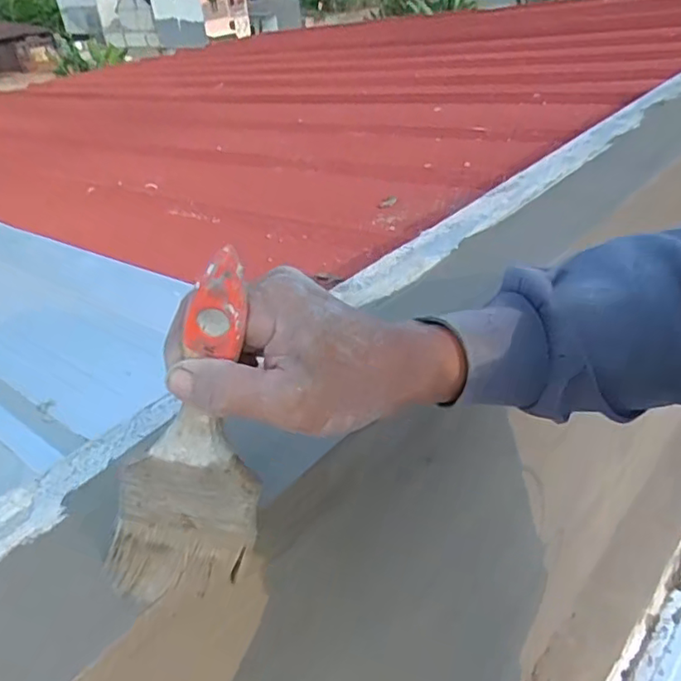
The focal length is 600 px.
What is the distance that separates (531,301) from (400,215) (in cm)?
66.1

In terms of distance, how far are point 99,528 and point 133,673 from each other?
0.301 ft

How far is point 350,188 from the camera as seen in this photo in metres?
1.18

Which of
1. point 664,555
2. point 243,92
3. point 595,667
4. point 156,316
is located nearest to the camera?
point 156,316

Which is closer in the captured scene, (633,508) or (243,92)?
(633,508)

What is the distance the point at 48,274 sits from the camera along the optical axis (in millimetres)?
936

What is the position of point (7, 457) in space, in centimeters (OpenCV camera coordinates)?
(-29.2, 10.3, 52.1)

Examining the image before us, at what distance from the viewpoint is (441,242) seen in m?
0.67

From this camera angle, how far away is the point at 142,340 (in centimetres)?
72.6

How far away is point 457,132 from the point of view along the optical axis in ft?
4.18

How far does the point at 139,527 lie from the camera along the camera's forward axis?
1.073 feet

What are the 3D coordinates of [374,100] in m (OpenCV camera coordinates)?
(0.099, -0.707, 1.757)

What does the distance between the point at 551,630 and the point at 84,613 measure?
3.454ft

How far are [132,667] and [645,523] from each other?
131.9cm

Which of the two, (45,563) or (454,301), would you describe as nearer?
(45,563)

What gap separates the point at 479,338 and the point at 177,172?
125.6 centimetres

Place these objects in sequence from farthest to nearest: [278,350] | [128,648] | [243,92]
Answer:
[243,92] > [128,648] > [278,350]

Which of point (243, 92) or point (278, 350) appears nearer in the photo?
point (278, 350)

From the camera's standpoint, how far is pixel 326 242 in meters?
0.86

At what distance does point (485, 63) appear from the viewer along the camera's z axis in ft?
6.94

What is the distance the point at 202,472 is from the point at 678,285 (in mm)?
267

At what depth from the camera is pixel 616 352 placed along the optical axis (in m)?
0.30

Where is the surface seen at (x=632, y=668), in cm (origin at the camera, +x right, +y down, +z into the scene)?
(55.9, 62.9, 114.1)
